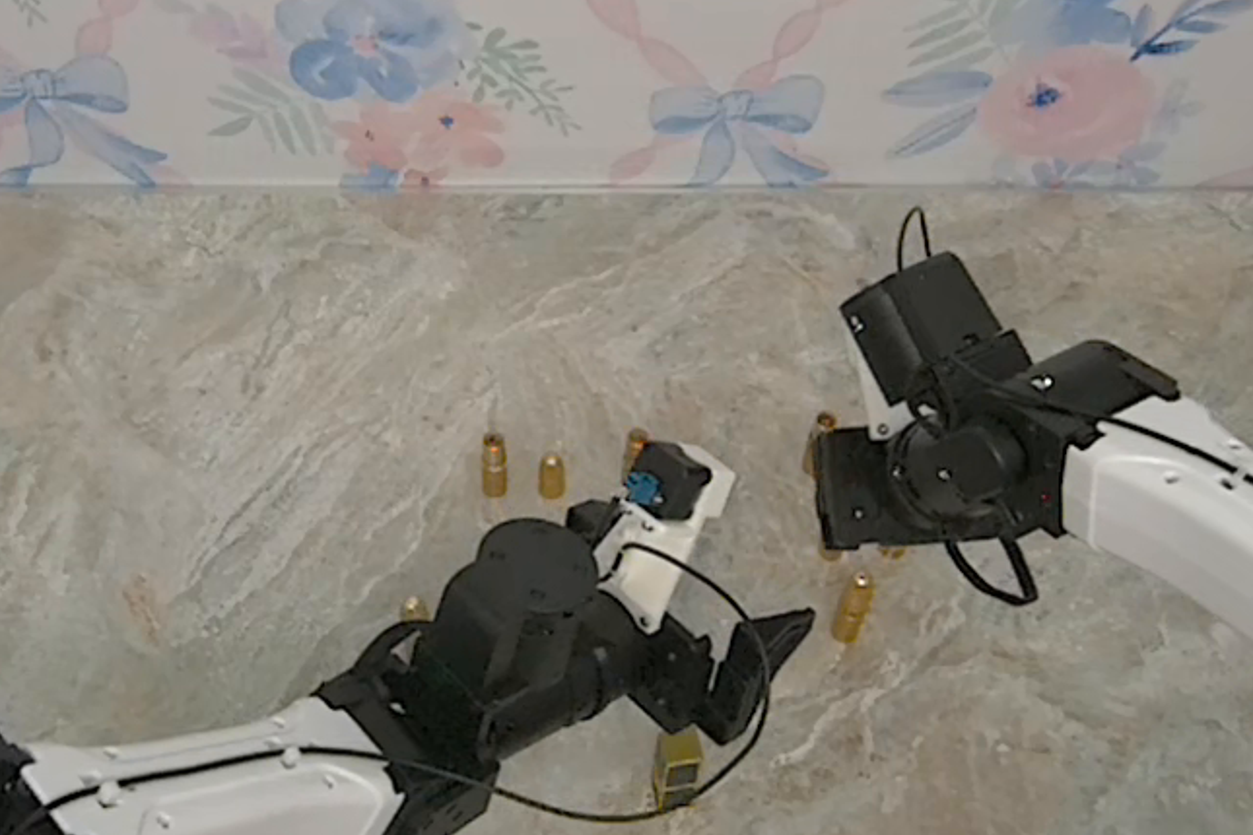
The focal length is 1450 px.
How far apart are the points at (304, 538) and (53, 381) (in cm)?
25.0
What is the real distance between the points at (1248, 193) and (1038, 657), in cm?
51.9
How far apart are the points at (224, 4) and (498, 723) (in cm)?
66.4
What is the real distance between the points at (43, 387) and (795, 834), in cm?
63.8
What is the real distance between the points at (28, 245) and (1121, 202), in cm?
92.5
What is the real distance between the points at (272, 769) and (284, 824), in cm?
2.4
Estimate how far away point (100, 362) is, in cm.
112.6
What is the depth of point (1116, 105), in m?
1.203
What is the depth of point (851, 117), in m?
1.213
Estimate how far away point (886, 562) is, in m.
1.015
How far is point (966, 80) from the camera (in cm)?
118.6
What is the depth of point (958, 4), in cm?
112.5
